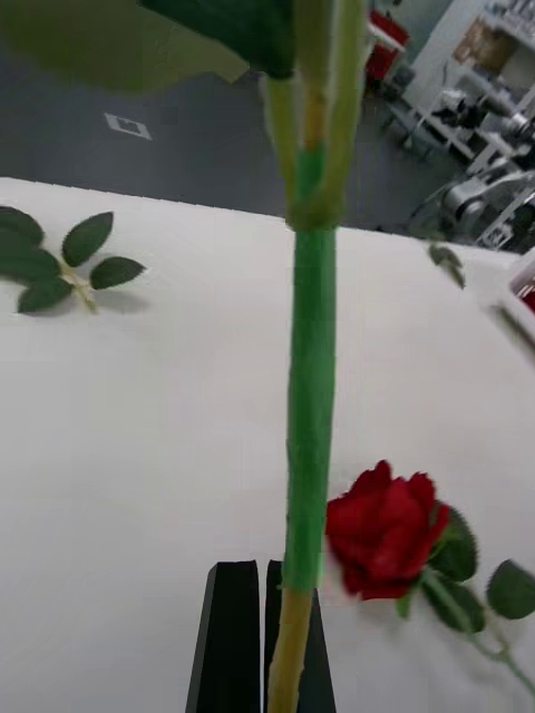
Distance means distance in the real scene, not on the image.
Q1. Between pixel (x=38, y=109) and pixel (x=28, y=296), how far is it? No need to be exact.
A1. 2.27 m.

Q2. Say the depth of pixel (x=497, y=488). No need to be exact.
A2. 0.43 m.

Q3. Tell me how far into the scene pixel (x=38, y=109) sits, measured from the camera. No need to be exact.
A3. 2.07 m.

